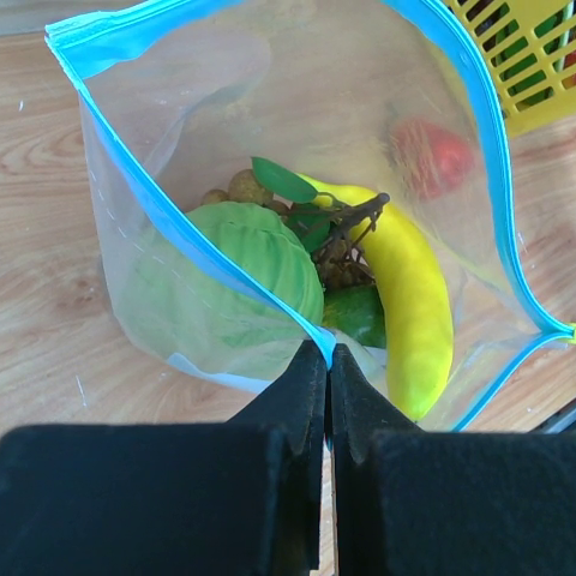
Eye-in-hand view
Which of the bag at pixel (364, 99) and the green fruit at pixel (353, 311) has the smaller distance to the fingertips?
Checking the bag at pixel (364, 99) against the green fruit at pixel (353, 311), the one nearer my gripper is the green fruit.
What lateral correction lines the TCP up with the yellow banana at pixel (403, 264)?
Measured sideways from the fingers, the position of the yellow banana at pixel (403, 264) is 37mm right.
How far to go forward till I'm level with the yellow banana at pixel (403, 264)?
The forward distance from the fingertips along the gripper's pointing direction to the yellow banana at pixel (403, 264) is 89mm.
